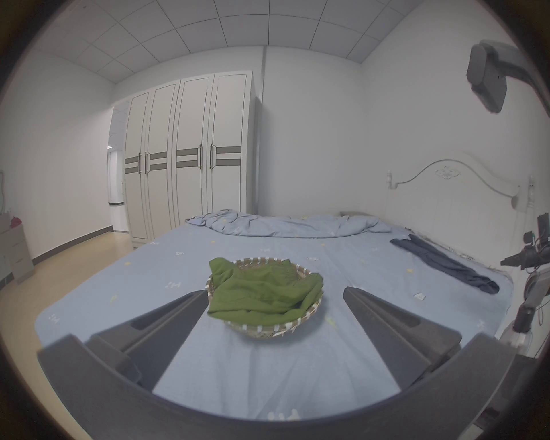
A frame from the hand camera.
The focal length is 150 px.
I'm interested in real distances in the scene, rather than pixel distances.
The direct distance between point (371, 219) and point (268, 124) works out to 161.0 centimeters.
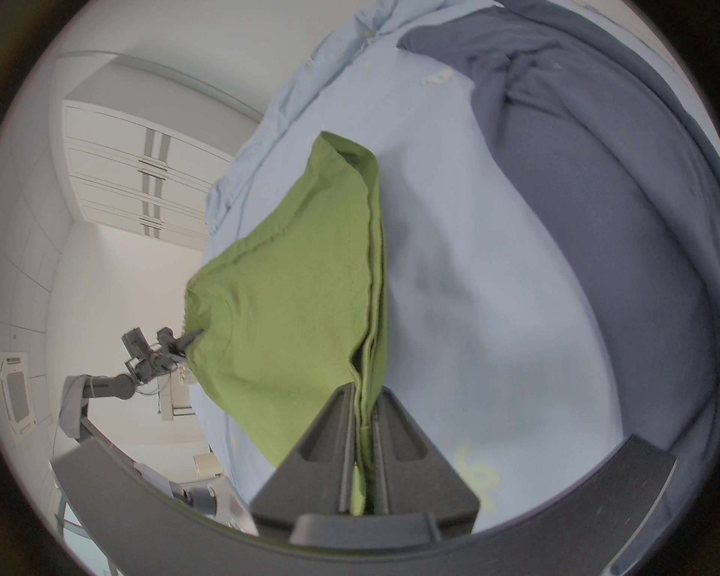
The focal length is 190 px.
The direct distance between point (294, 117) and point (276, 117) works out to 6.6 centimeters.
